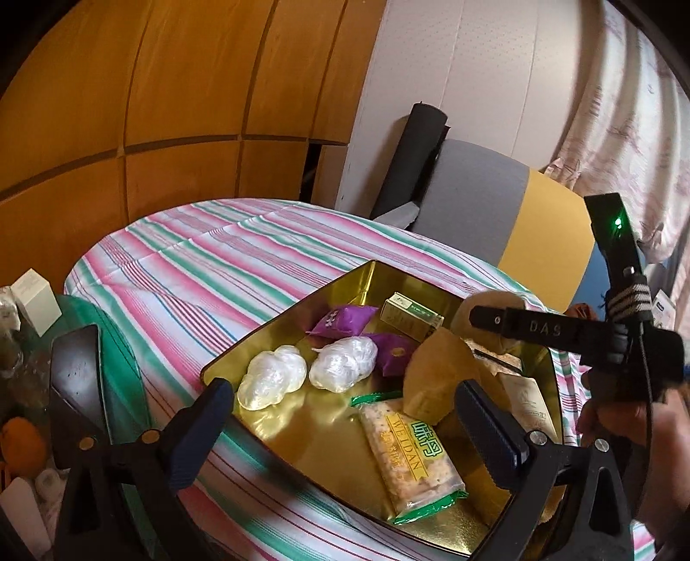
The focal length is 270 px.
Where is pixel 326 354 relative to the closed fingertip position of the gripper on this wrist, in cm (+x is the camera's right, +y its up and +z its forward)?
(-1.2, -0.6, 7.0)

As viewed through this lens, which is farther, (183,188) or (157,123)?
(183,188)

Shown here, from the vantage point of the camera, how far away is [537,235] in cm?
79.1

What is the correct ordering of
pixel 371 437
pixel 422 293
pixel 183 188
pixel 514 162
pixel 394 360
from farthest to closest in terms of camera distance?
1. pixel 514 162
2. pixel 183 188
3. pixel 422 293
4. pixel 394 360
5. pixel 371 437

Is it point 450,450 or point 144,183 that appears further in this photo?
point 144,183

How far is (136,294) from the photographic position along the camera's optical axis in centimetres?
24.5

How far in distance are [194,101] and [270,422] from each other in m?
0.697

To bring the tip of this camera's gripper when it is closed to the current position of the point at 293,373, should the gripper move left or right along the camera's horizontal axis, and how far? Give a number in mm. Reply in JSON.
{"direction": "left", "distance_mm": 38}

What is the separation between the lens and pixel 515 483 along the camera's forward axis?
2.10 inches

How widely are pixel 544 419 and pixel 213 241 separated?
0.509m

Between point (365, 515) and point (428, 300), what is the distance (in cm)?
27.7

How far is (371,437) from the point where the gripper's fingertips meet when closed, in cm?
7.9

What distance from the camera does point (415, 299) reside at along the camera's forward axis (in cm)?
34.2

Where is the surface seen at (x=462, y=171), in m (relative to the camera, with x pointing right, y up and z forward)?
(0.468, 0.511, 0.873)

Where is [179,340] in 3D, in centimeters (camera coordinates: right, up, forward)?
(-16.1, -3.8, 22.4)

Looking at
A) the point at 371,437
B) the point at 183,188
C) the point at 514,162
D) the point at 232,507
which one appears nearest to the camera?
the point at 232,507

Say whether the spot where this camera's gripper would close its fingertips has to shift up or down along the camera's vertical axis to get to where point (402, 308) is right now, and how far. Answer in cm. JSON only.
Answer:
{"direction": "up", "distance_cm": 2.7}

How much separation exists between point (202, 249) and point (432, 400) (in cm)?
38.4

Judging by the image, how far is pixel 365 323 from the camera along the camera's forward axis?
0.272m

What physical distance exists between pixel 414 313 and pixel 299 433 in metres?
0.185

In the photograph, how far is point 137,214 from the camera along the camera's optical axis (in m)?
0.456

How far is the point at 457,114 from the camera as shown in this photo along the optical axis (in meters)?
0.930

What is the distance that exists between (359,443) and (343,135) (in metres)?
1.325

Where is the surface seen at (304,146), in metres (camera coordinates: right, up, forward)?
(-0.156, 0.624, 0.923)

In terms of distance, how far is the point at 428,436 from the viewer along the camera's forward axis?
171 millimetres

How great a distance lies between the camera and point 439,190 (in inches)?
36.51
